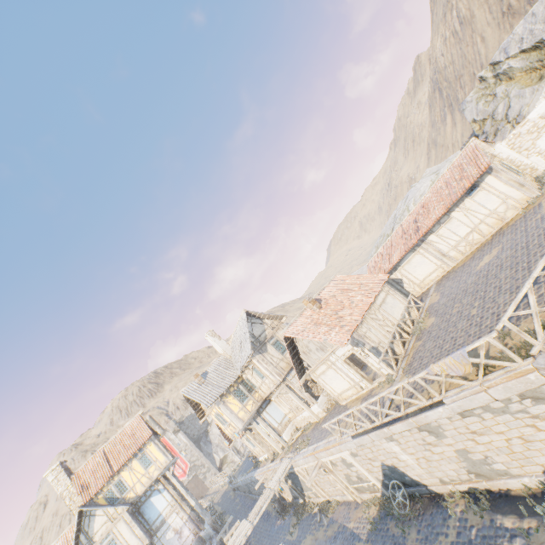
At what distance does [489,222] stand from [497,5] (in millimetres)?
42472

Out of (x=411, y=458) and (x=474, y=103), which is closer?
(x=411, y=458)

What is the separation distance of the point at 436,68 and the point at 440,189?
58.8 meters

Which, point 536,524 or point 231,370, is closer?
point 536,524

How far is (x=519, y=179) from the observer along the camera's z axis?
15.2 meters

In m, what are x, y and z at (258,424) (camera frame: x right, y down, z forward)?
(-1.29, 13.98, 25.06)

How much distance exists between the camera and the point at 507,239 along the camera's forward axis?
14.2 metres

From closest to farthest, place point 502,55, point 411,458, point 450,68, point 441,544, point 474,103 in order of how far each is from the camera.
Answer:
point 441,544
point 411,458
point 502,55
point 474,103
point 450,68

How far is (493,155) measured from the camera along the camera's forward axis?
55.6 ft

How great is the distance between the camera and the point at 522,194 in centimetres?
1498

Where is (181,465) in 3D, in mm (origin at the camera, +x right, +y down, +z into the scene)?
(-17878, 38023, 53719)

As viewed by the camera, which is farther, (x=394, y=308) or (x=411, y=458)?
(x=394, y=308)

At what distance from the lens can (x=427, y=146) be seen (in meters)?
72.6

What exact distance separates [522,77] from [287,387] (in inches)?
1097

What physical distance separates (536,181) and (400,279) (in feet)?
31.7

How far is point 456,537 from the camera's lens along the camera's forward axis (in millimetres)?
9273

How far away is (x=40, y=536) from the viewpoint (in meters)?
75.9

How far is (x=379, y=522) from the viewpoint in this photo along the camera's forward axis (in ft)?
42.3

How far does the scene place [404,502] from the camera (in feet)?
40.7

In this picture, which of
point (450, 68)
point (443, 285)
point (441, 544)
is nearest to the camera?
point (441, 544)

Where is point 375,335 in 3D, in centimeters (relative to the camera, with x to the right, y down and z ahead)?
(588, 356, 1548)

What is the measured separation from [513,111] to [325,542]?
96.1 feet

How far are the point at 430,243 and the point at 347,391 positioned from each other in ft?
37.8
